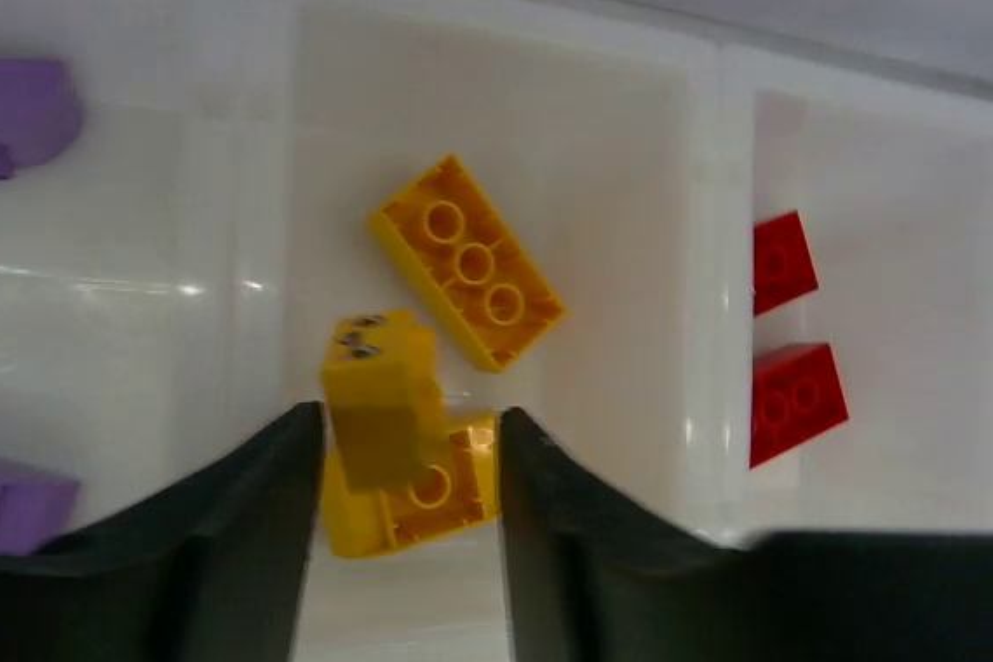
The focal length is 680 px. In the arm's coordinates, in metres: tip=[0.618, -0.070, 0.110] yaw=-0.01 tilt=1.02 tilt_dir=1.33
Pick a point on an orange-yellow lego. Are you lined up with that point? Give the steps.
Orange-yellow lego: pixel (441, 229)
Where the gripper would land if it went straight down: (403, 420)
Gap right in the image: about 0.027 m
Gap up in the image: about 0.057 m
Image right, in the arm's axes = (cos(yaw), sin(yaw)) = (cos(-0.01), sin(-0.01)) = (1.000, -0.010)
Image up, in the arm's axes = (-sin(yaw), cos(yaw)) = (0.010, 1.000)
Move = gap right * image right + gap up * image up = 0.027 * (1.000, -0.010) + 0.057 * (0.010, 1.000) = (0.028, 0.057) m
Target = tip + move = (0.618, -0.070) + (0.028, 0.057) = (0.646, -0.013) m
Length of the move = sqrt(0.028^2 + 0.057^2) = 0.064 m
Lined up (within 0.02 m)? 0.064 >= 0.02, so no
